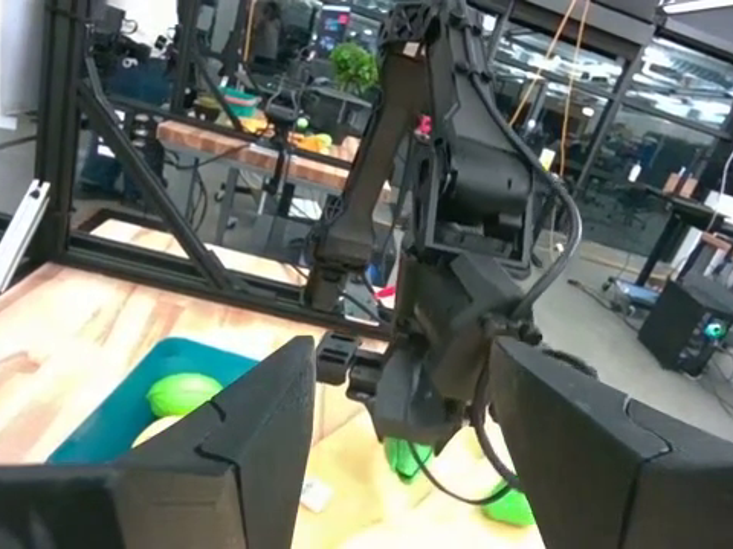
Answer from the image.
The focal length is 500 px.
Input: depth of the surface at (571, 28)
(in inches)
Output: It's about 166.9 in away.
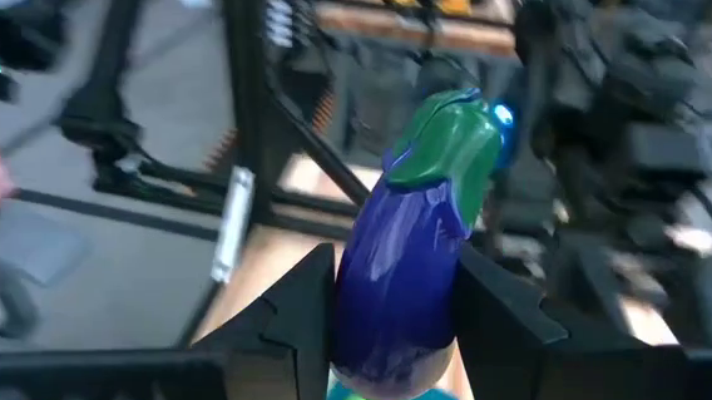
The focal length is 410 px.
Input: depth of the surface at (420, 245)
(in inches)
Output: It's about 3.4 in away.
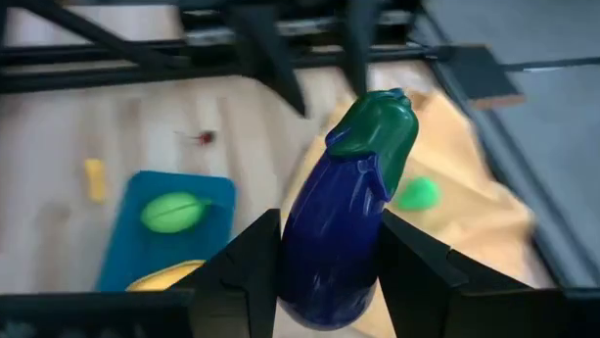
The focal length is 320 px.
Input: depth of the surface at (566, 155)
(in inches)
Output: It's about 71.1 in away.
